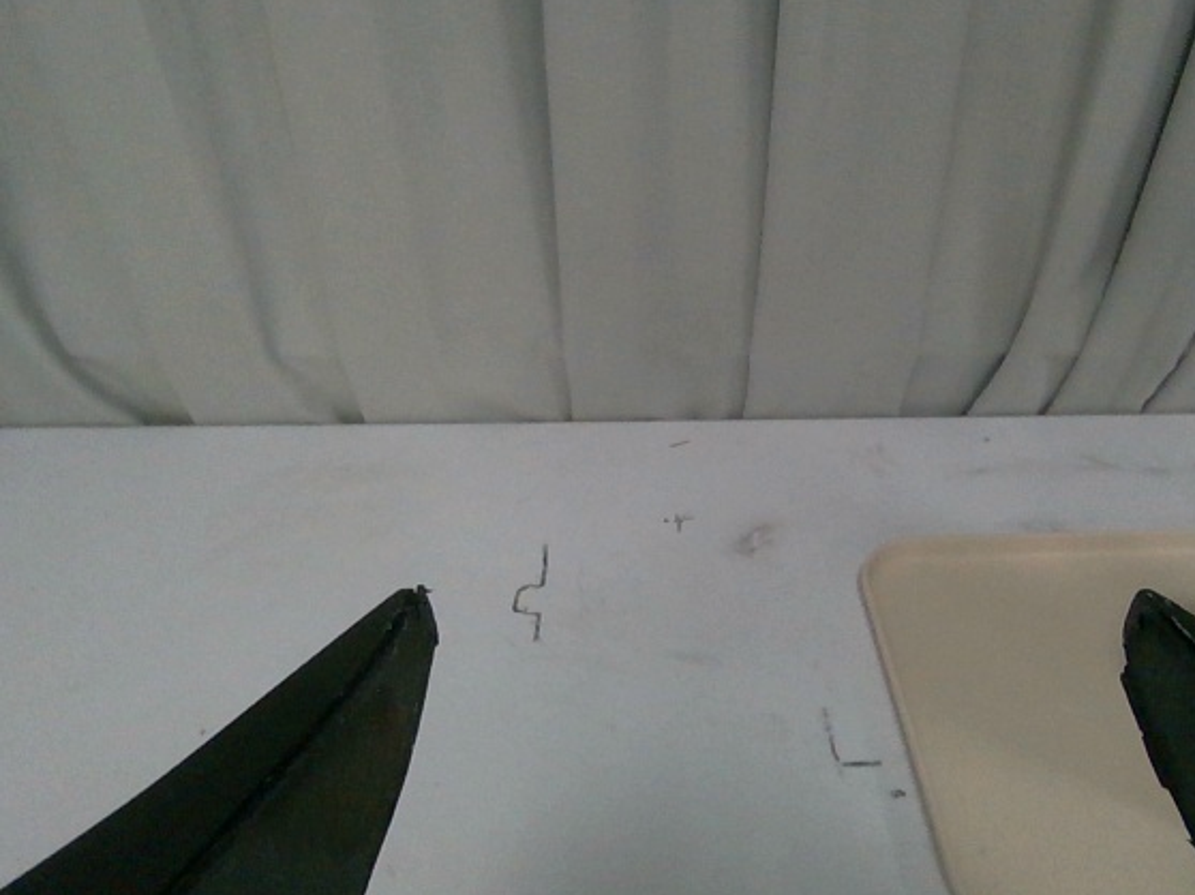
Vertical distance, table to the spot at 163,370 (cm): 5.1
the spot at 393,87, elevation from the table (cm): 23.5
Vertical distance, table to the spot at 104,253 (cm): 13.9
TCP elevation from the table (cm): 24.7
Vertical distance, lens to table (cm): 31.7
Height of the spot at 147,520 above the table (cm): 0.0
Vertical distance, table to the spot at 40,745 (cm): 0.0
